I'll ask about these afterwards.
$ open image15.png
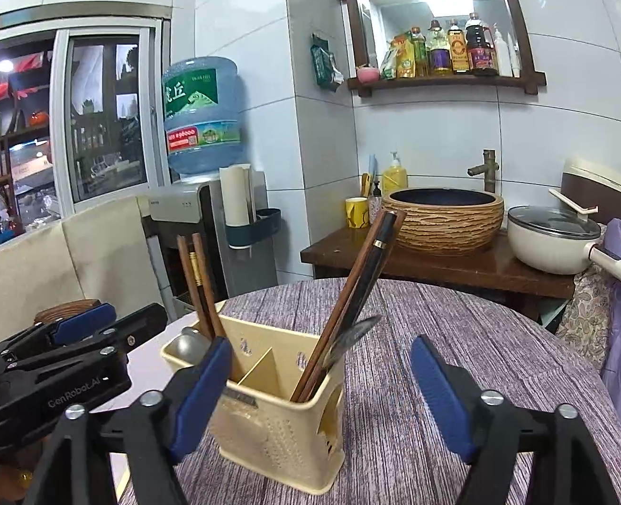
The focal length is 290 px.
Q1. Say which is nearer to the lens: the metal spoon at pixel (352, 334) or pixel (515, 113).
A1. The metal spoon at pixel (352, 334).

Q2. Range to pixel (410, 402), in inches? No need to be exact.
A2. Approximately 12 inches.

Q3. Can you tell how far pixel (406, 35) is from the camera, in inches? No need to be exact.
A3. Approximately 32 inches.

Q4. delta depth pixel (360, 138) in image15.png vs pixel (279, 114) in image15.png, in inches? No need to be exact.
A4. Approximately 11 inches.

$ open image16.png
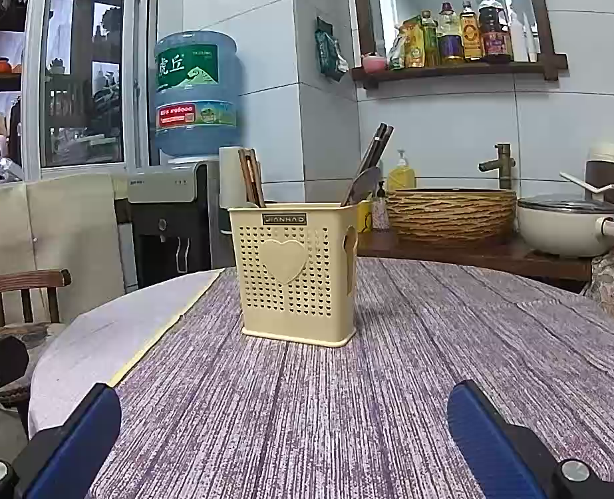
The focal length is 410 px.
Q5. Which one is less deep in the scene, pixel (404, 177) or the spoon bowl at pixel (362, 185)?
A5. The spoon bowl at pixel (362, 185).

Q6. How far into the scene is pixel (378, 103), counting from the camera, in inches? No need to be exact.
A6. Approximately 57 inches.

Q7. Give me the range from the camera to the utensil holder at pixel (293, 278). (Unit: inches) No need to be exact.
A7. Approximately 18 inches.

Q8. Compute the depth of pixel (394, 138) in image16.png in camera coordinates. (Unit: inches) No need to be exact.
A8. Approximately 57 inches.

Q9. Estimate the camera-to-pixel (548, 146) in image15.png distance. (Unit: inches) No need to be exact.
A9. Approximately 29 inches.

